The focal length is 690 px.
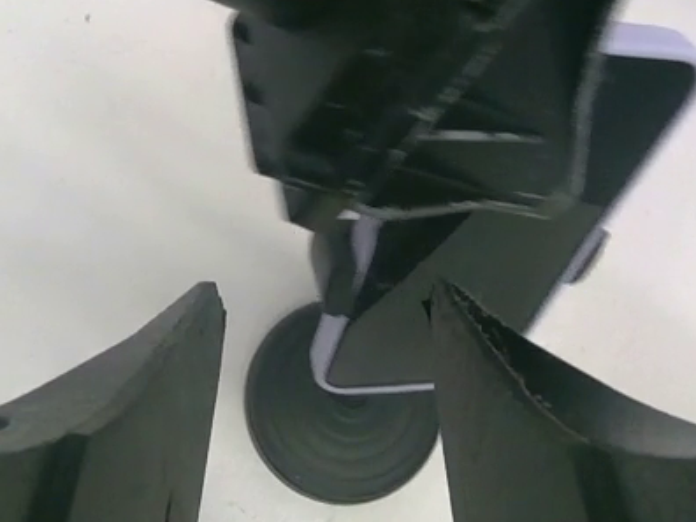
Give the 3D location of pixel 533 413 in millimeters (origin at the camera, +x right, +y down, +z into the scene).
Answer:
(21, 17, 80)

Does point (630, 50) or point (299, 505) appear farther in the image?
point (299, 505)

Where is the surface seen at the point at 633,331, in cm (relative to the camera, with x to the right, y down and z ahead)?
(18.5, 4.5, 45.2)

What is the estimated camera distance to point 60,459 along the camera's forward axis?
63 mm

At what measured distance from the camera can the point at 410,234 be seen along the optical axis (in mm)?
203

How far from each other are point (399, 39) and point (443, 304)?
2.01 inches

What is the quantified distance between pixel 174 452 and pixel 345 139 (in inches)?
2.54

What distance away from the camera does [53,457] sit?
6.2 cm

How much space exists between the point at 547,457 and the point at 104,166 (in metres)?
0.395

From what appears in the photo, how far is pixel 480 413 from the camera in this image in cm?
10.1

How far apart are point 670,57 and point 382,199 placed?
80mm

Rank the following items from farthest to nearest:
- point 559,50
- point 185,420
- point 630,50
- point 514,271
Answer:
point 514,271 > point 630,50 > point 559,50 > point 185,420

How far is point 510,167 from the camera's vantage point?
0.167 m

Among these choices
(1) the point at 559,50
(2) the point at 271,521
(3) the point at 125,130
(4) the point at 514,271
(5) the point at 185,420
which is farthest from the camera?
(3) the point at 125,130

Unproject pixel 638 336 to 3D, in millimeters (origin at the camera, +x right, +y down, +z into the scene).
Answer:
(188, 49, 451)

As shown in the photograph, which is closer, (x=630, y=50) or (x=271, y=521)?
(x=630, y=50)

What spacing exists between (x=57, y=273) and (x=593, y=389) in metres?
0.357

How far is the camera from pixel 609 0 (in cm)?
13.0

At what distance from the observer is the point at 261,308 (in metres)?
0.405

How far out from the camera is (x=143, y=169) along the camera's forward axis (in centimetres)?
42.3

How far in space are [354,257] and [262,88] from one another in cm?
8.6

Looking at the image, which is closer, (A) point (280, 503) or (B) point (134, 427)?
(B) point (134, 427)

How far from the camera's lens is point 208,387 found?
0.133m
